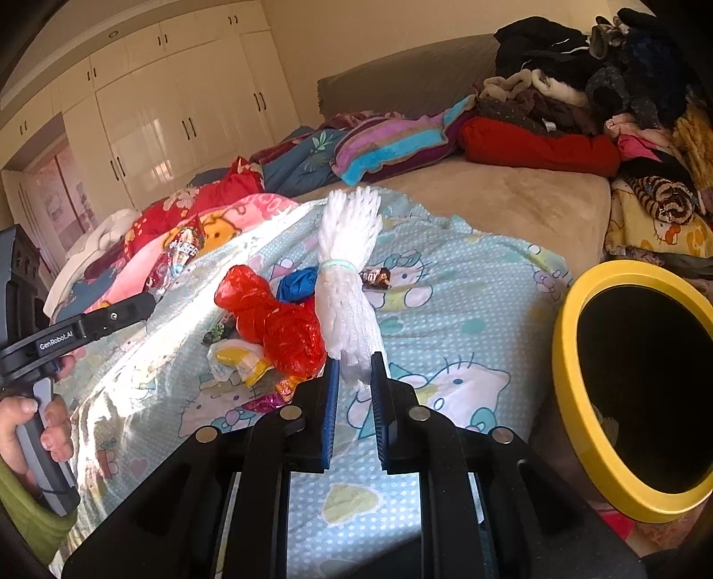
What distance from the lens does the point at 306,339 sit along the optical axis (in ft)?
0.732

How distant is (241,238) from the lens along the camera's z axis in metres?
0.554

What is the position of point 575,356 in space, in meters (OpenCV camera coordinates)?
(0.162, 0.046, 0.147)

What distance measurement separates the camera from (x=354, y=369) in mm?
117

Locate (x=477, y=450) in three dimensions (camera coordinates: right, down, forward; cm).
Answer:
(3.6, 4.7, 6.5)

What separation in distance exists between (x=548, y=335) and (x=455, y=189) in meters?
0.431

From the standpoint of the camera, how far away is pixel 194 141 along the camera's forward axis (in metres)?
2.025

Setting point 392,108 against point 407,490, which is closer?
point 407,490

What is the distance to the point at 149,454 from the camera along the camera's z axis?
0.612 ft

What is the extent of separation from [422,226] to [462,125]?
0.564m

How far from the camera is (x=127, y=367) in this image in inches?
12.28

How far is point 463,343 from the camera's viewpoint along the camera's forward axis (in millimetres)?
225

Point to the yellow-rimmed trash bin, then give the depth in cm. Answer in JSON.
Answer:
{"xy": [575, 401], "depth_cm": 12.1}

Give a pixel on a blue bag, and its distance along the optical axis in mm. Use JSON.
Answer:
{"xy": [297, 285], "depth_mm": 281}

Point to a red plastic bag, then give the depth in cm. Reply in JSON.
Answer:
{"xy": [276, 321], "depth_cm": 23.0}

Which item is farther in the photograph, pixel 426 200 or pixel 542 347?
pixel 426 200

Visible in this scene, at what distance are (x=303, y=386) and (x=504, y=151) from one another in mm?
796

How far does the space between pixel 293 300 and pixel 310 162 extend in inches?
29.40

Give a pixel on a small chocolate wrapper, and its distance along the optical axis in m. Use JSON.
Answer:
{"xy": [374, 277], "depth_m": 0.336}

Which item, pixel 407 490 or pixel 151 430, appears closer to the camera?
pixel 407 490

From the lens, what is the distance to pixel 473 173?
2.055 feet

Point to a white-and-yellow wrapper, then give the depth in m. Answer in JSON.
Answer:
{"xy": [236, 359], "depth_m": 0.226}
